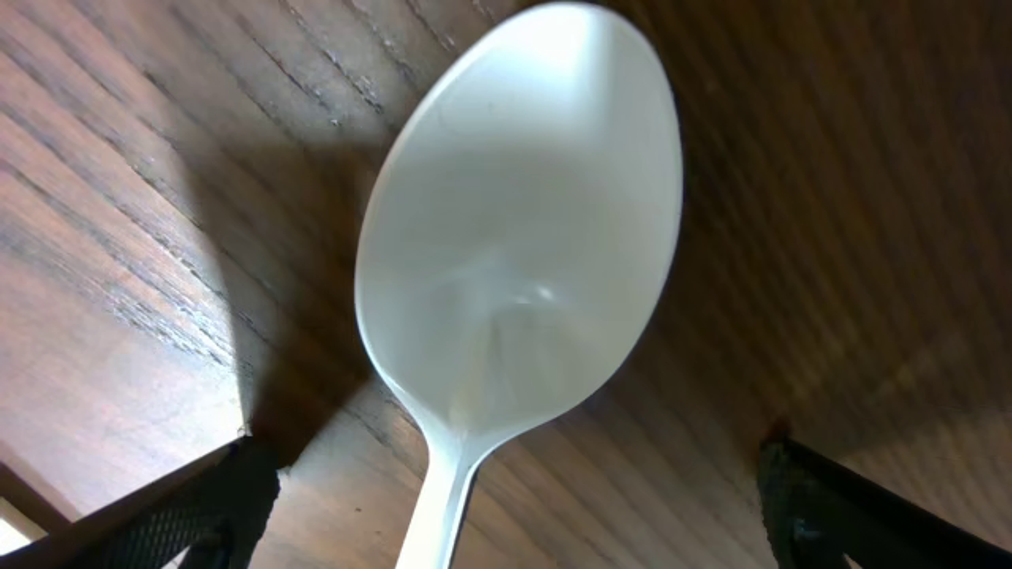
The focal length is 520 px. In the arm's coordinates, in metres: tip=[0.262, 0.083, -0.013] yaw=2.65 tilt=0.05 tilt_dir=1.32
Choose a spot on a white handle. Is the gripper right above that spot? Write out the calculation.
White handle: pixel (448, 482)
Where the gripper would land: (504, 459)
Error right in the picture ≈ -0.010 m
Error up in the picture ≈ -0.001 m
Picture right, in the arm's axes = (cos(yaw), sin(yaw)) = (cos(2.65), sin(2.65)) = (-0.882, 0.472)
Picture up, in the arm's axes = (-sin(yaw), cos(yaw)) = (-0.472, -0.882)
Move = error right · picture right + error up · picture up = -0.010 · (-0.882, 0.472) + (-0.001) · (-0.472, -0.882) = (0.009, -0.004) m
New position = tip + move = (0.262, 0.083) + (0.009, -0.004) = (0.271, 0.079) m
Length of the move = √(0.009² + (-0.004)²) = 0.010 m
Lined up (within 0.02 m)? 0.010 < 0.02, so yes
